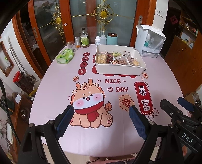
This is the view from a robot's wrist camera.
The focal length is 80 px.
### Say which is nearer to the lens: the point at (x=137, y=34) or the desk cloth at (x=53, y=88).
Between the point at (x=137, y=34) and the desk cloth at (x=53, y=88), the one that comes first in depth is the desk cloth at (x=53, y=88).

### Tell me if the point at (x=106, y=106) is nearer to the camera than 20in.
yes

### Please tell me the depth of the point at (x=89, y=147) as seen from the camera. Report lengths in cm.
The camera is separated from the point at (x=89, y=147) by 25.1cm.

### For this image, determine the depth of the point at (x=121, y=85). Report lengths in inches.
The z-distance from the camera to the point at (x=121, y=85) is 17.0in.

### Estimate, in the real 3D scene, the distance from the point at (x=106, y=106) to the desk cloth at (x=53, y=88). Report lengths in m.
distance from the point at (x=106, y=106) to the desk cloth at (x=53, y=88) is roughly 0.339m

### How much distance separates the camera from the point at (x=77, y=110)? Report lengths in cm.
The point at (x=77, y=110) lies at roughly 35.1cm from the camera.

